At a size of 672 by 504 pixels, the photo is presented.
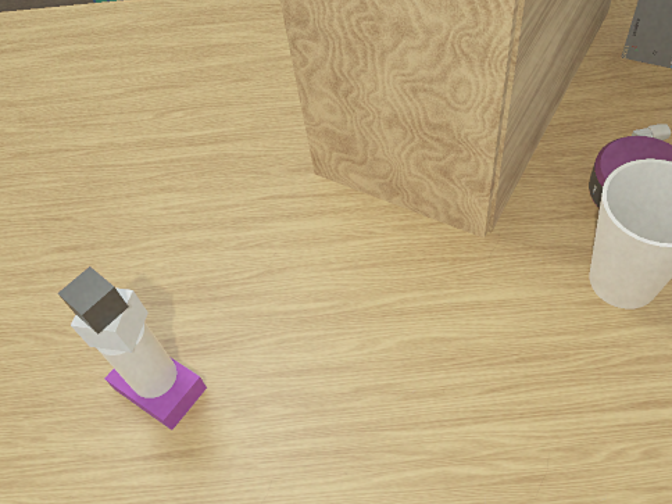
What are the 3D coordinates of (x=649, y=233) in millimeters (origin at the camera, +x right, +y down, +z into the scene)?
(258, -15, 547)

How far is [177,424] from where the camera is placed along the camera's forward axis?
53.5 centimetres

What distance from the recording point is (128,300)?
451 millimetres

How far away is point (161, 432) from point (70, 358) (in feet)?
0.363

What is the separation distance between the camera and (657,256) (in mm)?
467

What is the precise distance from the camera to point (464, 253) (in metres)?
0.596

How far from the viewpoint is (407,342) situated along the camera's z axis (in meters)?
0.554

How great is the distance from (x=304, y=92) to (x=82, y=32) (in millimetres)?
400

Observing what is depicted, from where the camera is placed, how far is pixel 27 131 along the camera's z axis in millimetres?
743

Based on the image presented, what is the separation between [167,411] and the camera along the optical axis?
0.519 metres

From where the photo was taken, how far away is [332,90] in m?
0.555

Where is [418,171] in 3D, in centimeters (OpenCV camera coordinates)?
(7.1, -6.9, 57.8)

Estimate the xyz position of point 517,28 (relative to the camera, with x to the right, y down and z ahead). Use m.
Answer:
(0.115, -0.142, 0.425)

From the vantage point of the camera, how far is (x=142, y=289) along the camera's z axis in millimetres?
611
